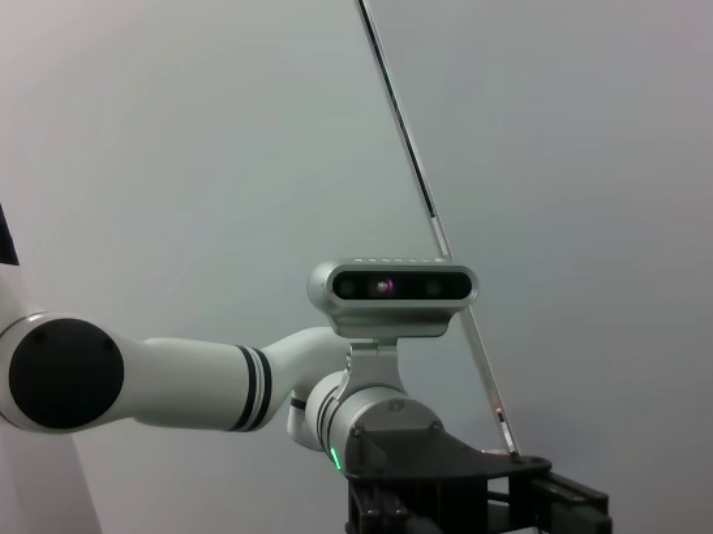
The spot at pixel <546, 293> and the spot at pixel <39, 397>: which one is nearer to the camera?
=> spot at pixel <39, 397>
Report the point-to-point distance between the spot at pixel <546, 293> and the spot at pixel <640, 14>. (Unit: metres) Number only.
=> 0.255
Depth to the spot at pixel <172, 379>, please. (Unit: metres) Number only.
=> 0.455
What's the distance from my viewpoint to the spot at pixel <640, 14>, in metres? Number only.
=> 0.687
What distance is the spot at pixel <472, 159> from the camera at, in metres? Number only.
=> 0.689
Say the depth of the spot at pixel <374, 224>. (Unit: metres) Number only.
=> 0.693
Please give distance of the spot at pixel <172, 379> from the spot at pixel <374, 224>. (Unit: metres) Number only.
=> 0.286
